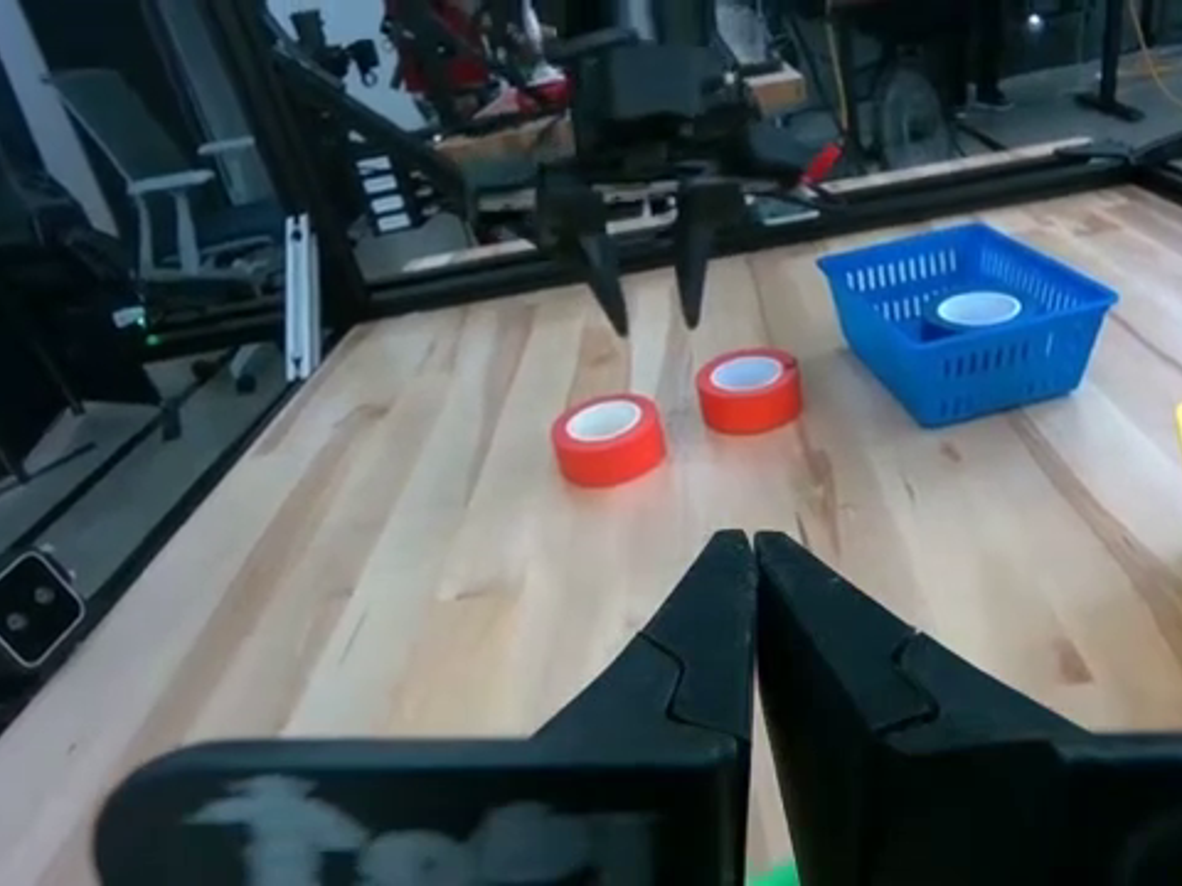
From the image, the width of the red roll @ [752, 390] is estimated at 2.2 inches.
